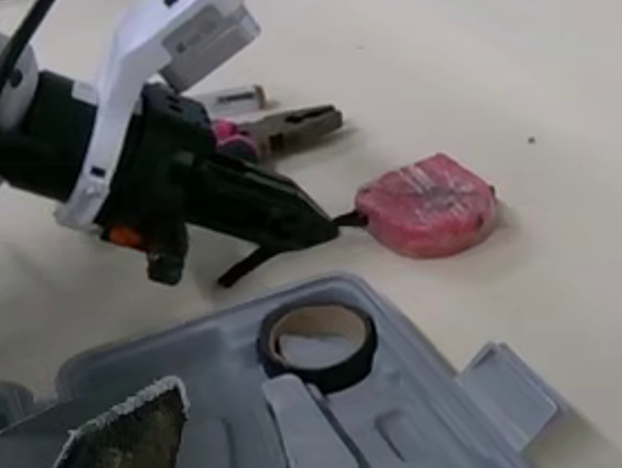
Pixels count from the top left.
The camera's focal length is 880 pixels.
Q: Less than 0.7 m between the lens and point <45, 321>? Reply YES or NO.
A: YES
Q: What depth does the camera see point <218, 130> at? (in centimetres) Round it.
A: 47 cm
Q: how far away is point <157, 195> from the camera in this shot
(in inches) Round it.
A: 14 in
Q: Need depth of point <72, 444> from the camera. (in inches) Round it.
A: 3 in
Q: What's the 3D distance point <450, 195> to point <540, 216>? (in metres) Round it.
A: 0.04 m
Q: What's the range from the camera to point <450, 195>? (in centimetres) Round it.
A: 40 cm
